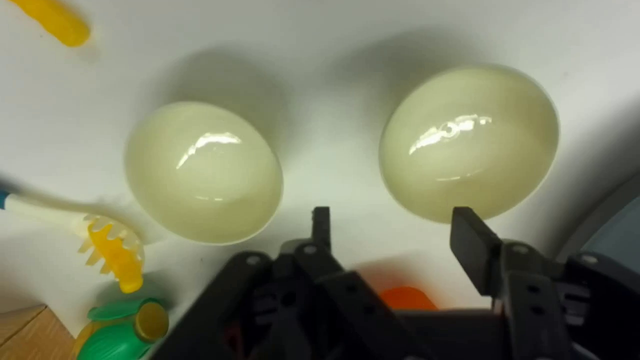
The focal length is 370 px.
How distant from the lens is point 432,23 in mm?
182

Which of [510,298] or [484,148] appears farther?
[484,148]

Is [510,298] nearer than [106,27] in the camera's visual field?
Yes

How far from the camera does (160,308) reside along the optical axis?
272 mm

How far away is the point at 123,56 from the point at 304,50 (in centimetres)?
9.8

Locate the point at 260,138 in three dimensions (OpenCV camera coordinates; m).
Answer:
(-0.036, -0.024, 0.214)

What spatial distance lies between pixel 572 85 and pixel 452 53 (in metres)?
0.066

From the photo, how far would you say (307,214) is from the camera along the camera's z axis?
239mm

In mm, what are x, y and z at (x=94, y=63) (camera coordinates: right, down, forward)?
(-123, -64, 200)

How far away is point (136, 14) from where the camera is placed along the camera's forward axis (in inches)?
7.36

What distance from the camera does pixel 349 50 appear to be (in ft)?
0.622

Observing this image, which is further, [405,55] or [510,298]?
[405,55]

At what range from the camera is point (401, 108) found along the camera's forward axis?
19.0cm

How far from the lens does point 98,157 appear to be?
0.747 ft

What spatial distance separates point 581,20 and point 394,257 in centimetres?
16.8

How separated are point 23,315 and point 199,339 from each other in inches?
11.34

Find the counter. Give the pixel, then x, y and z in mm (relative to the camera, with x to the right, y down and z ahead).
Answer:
[330,165], at (5, -9, 222)

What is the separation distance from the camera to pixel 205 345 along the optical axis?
0.083 meters
